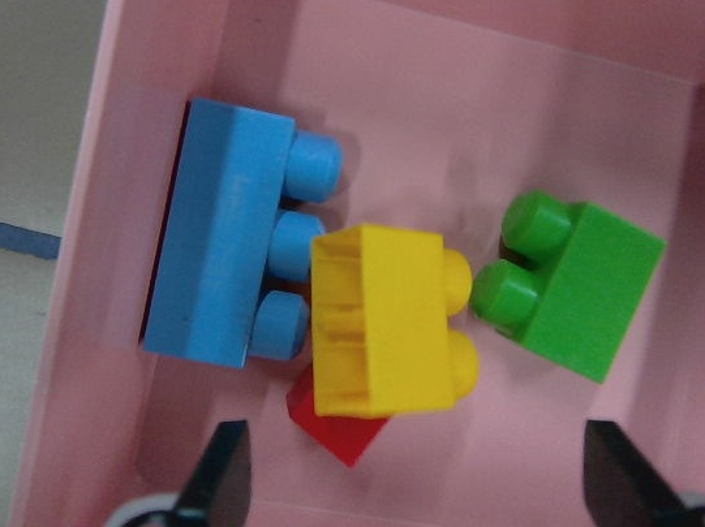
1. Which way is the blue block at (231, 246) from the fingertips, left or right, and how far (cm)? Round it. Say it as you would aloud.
seven centimetres left
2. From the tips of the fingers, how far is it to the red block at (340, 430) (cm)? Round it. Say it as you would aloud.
eight centimetres
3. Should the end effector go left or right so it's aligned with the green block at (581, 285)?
right
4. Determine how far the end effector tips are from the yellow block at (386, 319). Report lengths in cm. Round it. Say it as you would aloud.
four centimetres
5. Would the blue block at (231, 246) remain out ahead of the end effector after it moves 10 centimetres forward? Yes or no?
no
